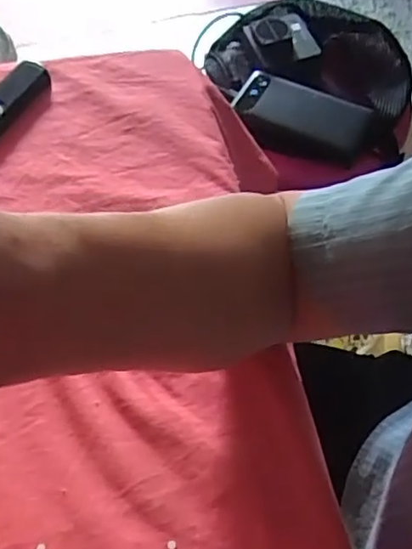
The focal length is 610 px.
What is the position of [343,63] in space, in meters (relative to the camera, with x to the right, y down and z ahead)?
(0.165, -0.253, 0.727)

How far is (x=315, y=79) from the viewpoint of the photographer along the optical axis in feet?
2.34

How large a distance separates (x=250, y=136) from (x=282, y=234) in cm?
29.7

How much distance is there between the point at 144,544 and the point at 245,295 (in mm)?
172

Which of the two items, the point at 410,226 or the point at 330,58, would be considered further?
the point at 330,58

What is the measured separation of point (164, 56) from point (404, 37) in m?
1.49

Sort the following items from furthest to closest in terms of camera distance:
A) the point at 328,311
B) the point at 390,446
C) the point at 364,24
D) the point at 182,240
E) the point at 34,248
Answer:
the point at 364,24, the point at 390,446, the point at 328,311, the point at 182,240, the point at 34,248

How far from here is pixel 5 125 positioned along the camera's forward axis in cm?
57.6

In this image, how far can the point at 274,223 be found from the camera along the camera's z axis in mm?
368

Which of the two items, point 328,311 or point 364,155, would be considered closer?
point 328,311

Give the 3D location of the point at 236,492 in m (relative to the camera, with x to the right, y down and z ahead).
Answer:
(0.020, 0.142, 0.398)

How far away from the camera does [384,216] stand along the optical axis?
0.32 m

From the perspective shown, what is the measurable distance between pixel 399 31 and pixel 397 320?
5.976ft

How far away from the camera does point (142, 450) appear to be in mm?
415

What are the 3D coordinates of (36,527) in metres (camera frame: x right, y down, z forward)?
(-0.106, 0.159, 0.394)

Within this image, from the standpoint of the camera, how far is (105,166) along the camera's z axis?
1.786ft

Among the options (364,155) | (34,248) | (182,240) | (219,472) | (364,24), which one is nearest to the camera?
(34,248)

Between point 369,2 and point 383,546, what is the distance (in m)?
1.93

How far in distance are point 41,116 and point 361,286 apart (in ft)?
1.24

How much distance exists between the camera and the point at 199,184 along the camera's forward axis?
528mm

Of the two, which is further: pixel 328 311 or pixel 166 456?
pixel 166 456

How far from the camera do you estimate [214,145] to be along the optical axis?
0.55 m

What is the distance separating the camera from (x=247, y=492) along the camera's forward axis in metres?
0.40
